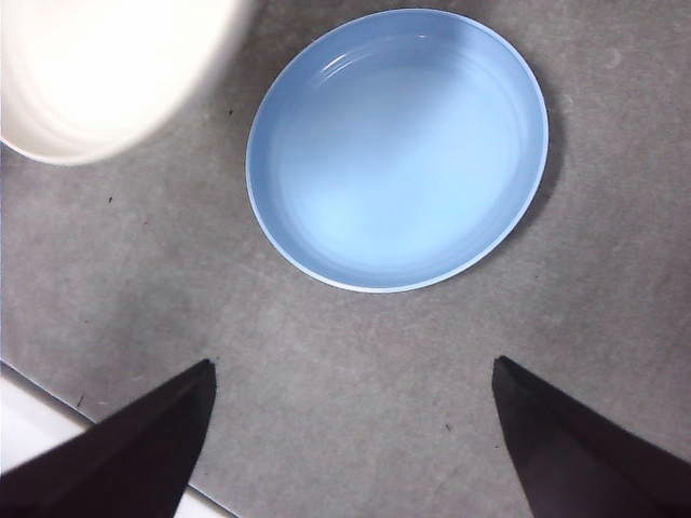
dist the surface at <525, 180> to the surface at <420, 345> in centimeters? Tell me briefly. Looks like 12.1 cm.
How far is the surface at <181, 52> to the surface at <387, 251> in centimeters? Tell me briefly. I get 16.6 cm.
Length of the straight line joining the surface at <28, 303> and the surface at <271, 216> in centimeters? Tell me briefly. Somewhere around 22.7 cm.
What's the depth of the surface at <181, 52> in this frame in centimeters? Tell me briefly. That's 24.2 cm.
Guess how far the surface at <271, 216> is from the lens. Measure in centimeters. Tell me briefly. About 33.6 cm.
Quick one: depth of the surface at <420, 345> in centimeters? Tell me briefly. It's 30.8 cm away.
Camera distance of the surface at <525, 180> in centimeters? Tell me briefly. The depth is 29.8 cm.
Is the surface at <28, 303> further back in the scene than the surface at <114, 438>? (yes/no) Yes.
